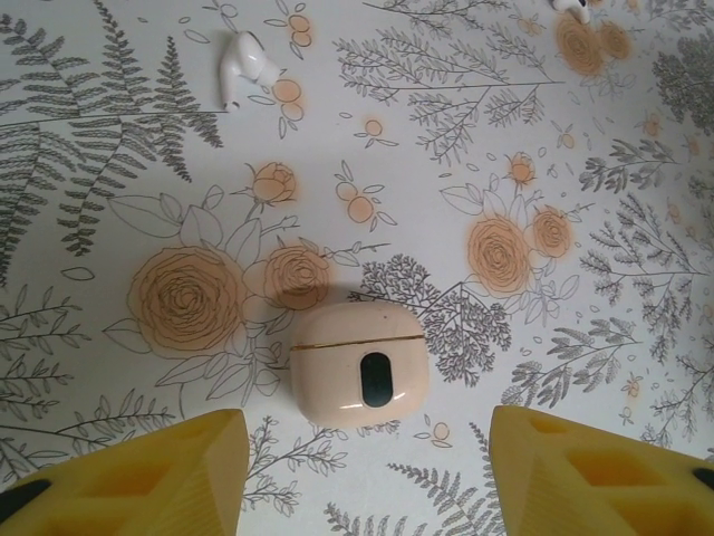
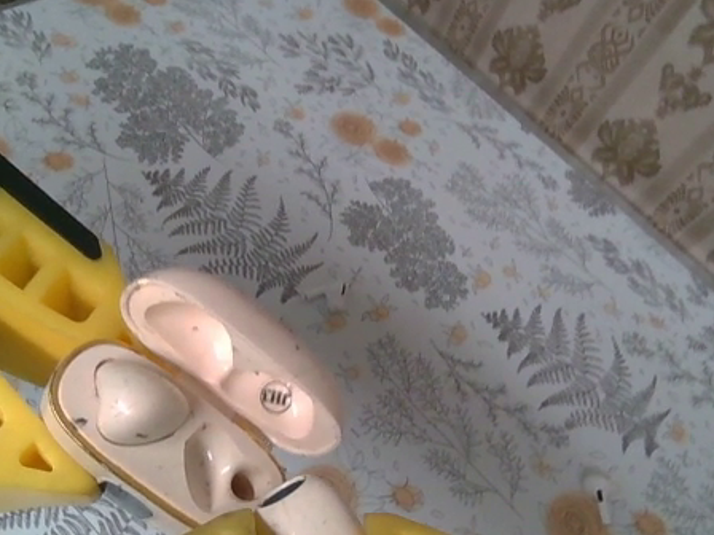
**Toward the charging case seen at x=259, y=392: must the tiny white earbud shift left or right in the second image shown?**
right

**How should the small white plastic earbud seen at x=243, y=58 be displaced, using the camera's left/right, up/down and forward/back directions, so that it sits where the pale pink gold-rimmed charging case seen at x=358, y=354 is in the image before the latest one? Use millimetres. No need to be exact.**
right by 47 millimeters, down by 115 millimeters, back by 22 millimeters

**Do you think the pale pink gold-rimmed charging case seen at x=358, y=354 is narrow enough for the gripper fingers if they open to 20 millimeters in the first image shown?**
no

